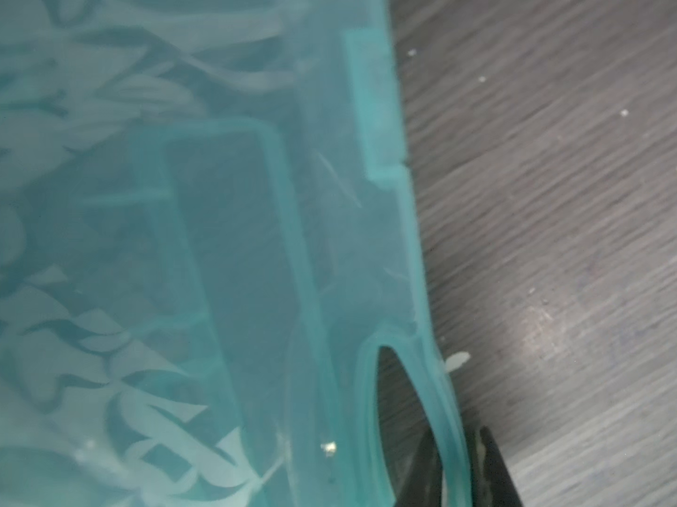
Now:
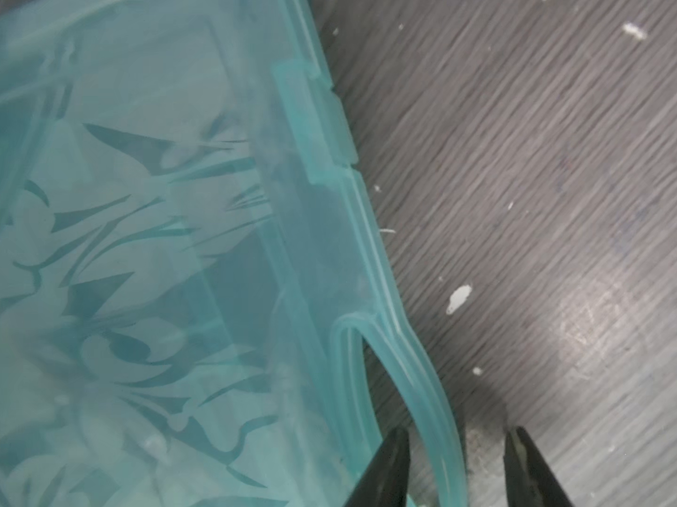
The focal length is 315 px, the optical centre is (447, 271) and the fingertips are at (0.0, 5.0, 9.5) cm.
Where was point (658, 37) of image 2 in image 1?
out of view
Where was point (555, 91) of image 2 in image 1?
[604, 201]
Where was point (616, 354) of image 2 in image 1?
[580, 448]
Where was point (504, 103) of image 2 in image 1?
[557, 194]
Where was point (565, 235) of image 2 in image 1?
[571, 332]
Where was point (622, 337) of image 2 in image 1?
[589, 434]
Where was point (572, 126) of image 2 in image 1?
[608, 237]
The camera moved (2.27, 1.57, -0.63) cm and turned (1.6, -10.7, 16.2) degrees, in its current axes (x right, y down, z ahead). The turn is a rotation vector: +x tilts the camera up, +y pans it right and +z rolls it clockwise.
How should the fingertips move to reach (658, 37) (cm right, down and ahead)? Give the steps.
Same point in image 1: out of view, so can't triangulate
Depth ~ 8.0 cm
Right of the camera ~ 5.4 cm
Down from the camera ~ -5.6 cm
Offset = (right, down, depth) - fingertips = (5.4, -5.6, 8.0) - (0.0, 5.0, 9.5) = (5.4, -10.6, -1.5) cm
Between the fingers? no
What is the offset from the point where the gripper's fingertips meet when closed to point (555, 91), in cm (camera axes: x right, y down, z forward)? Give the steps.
Same point in image 1: (604, 201)
Lens distortion: small
Without the rotation = (604, 201) rotated by (-1.6, 10.7, -16.2) degrees = (655, 149)
Shift in x = 655 - 555 = 100 px
Pixels from centre = 655 - 447 = 208 px
Depth = (focal length * move right - pixels from centre * move ahead) / shift = (315 * 2.27 - 208 * (-0.63)) / 100 = (715.05 - (-131.04)) / 100 = 846.09 / 100 = 8.5 cm
Right of the camera ~ 2.9 cm
Down from the camera ~ -4.5 cm
Offset = (right, down, depth) - fingertips = (2.9, -4.5, 8.5) - (0.0, 5.0, 9.5) = (2.9, -9.5, -1.0) cm
Between the fingers? no
